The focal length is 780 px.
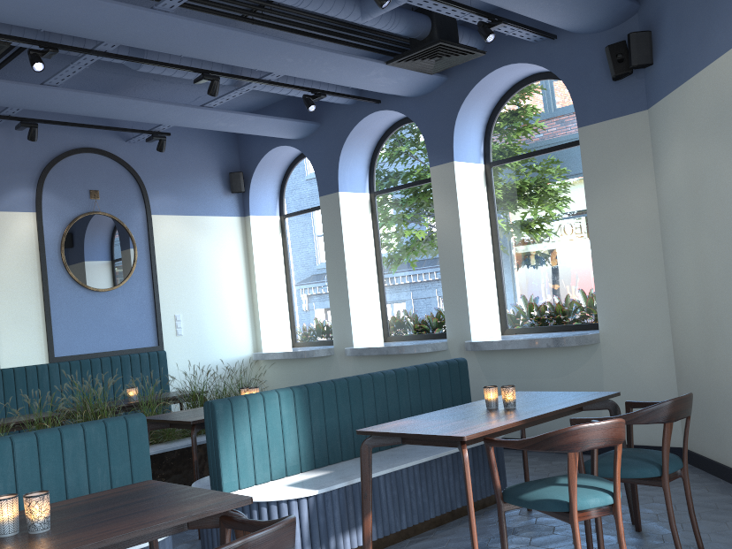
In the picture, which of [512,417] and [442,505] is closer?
[512,417]

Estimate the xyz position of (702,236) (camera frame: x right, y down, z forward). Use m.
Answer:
(2.25, -0.25, 5.29)

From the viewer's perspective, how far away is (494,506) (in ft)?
16.8

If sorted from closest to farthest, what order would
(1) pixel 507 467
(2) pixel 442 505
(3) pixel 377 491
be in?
(3) pixel 377 491, (2) pixel 442 505, (1) pixel 507 467

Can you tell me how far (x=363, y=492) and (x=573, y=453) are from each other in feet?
3.74

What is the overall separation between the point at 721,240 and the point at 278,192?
19.8 ft

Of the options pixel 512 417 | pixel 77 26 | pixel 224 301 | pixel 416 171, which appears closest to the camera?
pixel 512 417

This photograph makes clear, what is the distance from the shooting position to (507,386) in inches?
165

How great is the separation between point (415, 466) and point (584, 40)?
3813 millimetres

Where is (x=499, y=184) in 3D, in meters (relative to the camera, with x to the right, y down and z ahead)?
(1.29, -0.87, 7.63)

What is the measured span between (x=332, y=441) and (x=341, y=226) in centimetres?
408

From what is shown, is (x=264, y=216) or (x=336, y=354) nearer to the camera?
(x=336, y=354)

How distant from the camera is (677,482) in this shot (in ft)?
17.4

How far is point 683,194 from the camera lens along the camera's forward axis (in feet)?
18.2

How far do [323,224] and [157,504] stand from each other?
6200 mm

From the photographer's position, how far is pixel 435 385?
5.42 meters

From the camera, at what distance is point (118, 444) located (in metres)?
3.75

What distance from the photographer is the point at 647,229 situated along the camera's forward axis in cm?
609

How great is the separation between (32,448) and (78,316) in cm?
486

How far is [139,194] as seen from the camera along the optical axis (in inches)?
344

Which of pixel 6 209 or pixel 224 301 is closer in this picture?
pixel 6 209

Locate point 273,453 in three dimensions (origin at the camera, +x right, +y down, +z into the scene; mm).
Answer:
(-521, 1008, 4387)

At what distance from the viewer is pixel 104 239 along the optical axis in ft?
27.4
